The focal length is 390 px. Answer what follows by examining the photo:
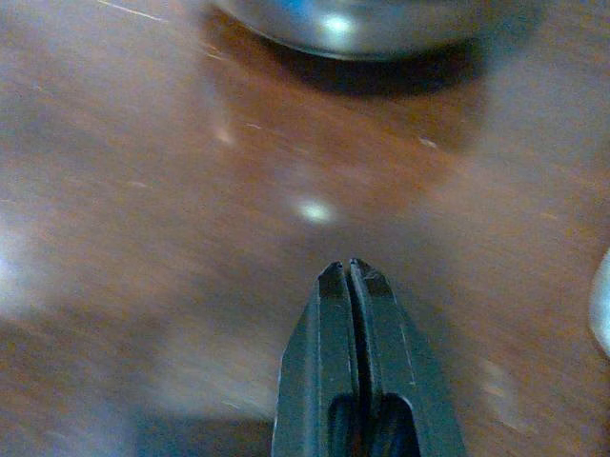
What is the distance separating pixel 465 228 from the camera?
0.131 m

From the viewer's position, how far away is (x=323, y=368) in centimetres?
6.9

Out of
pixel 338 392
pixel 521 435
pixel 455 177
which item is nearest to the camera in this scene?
pixel 338 392

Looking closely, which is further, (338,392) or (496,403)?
(496,403)

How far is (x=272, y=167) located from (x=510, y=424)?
109 millimetres

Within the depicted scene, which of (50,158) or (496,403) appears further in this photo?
(50,158)

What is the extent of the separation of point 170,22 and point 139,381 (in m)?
0.173

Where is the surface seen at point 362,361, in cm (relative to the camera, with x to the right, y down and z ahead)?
(1.1, 2.6, 7.2)

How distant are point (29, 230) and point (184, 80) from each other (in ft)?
0.295

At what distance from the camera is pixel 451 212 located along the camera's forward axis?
135 mm

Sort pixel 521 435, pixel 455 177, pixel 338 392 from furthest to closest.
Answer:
pixel 455 177, pixel 521 435, pixel 338 392

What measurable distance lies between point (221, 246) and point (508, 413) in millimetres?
95

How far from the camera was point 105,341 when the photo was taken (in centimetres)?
10.9

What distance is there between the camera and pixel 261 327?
0.363ft

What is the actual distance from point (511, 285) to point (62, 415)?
133 millimetres

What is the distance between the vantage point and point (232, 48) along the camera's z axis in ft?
0.597

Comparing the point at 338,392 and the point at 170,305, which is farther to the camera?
the point at 170,305

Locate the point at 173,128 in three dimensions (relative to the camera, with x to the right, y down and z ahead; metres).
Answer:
(-0.054, -0.040, 0.157)

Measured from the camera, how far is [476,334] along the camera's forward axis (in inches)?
4.39

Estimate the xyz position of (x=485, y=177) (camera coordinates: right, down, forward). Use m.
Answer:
(0.067, -0.018, 0.144)

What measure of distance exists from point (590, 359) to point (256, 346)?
0.094m

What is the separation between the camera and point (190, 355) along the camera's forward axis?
107 mm

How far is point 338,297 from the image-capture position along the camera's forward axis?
8.5 centimetres
